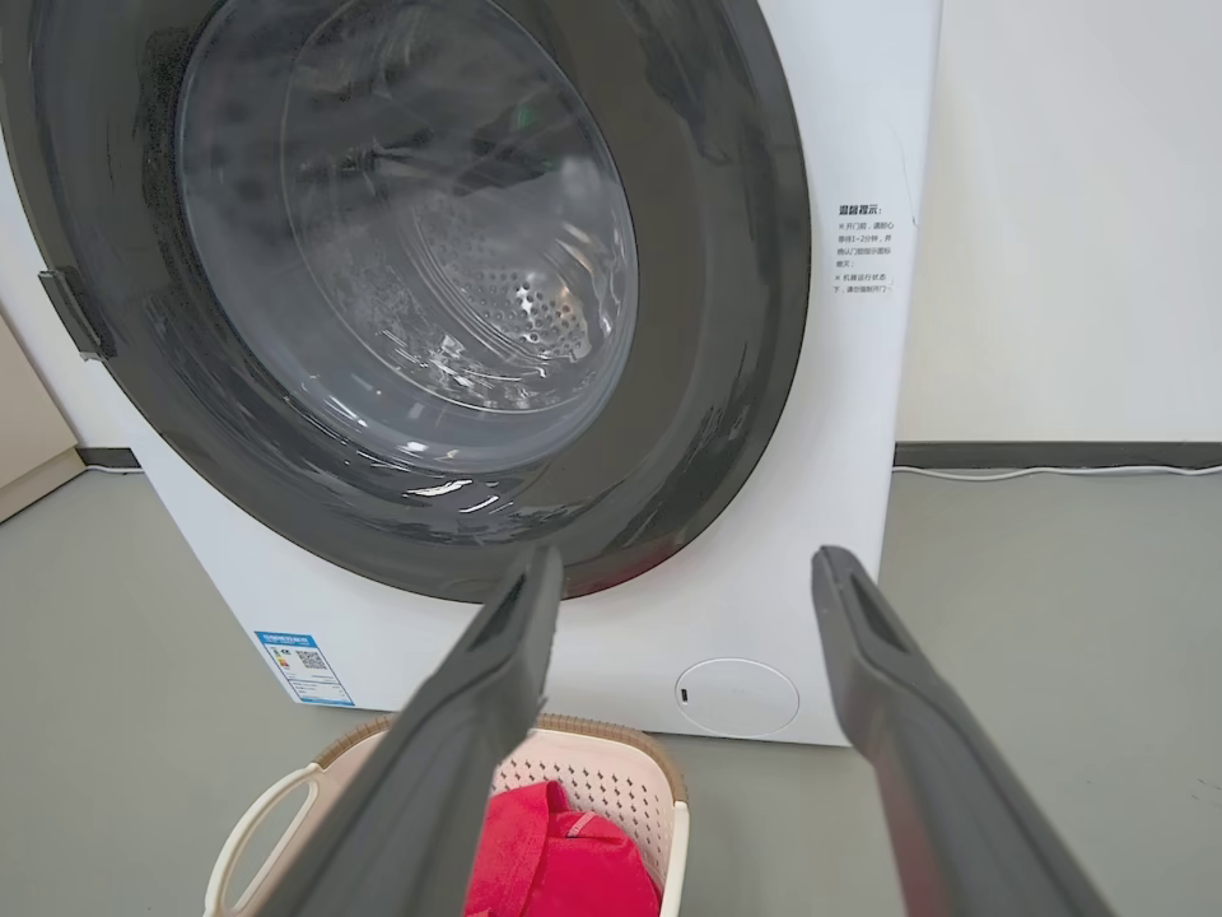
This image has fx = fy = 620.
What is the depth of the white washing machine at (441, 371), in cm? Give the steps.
Real size ≈ 57.8 cm
Opposite edges: (106, 371), (899, 371)
Size in the image = 899 − 106 = 793 px
Depth = focal length × real size ÷ size in the image = 620 × 57.8 ÷ 793 = 45.2 cm
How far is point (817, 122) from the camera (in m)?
0.341
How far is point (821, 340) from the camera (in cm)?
41.0
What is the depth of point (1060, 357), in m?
0.928
